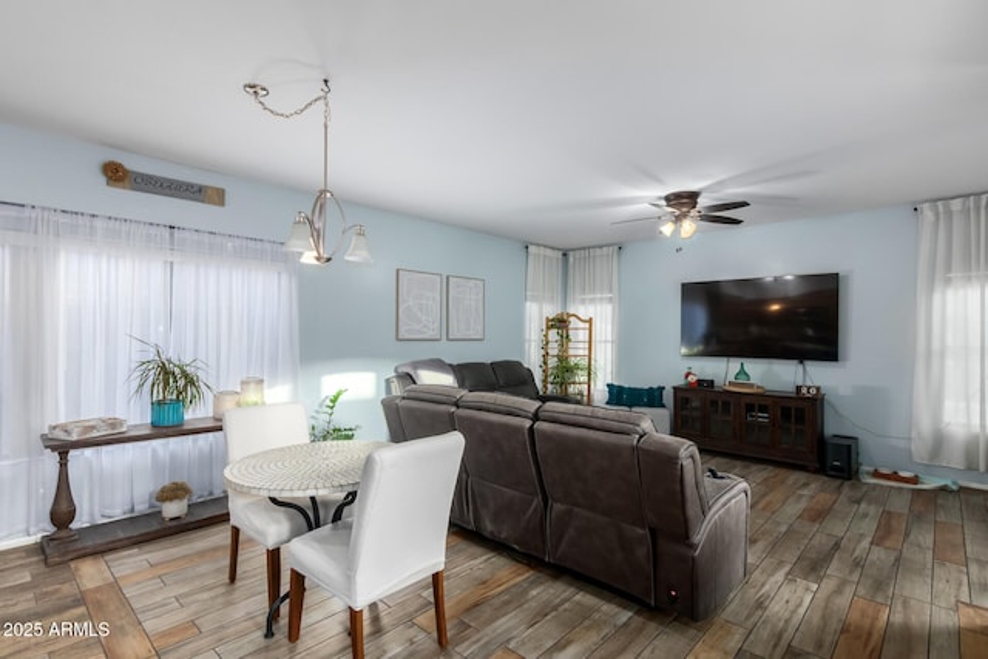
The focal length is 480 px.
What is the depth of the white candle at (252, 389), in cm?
366.4
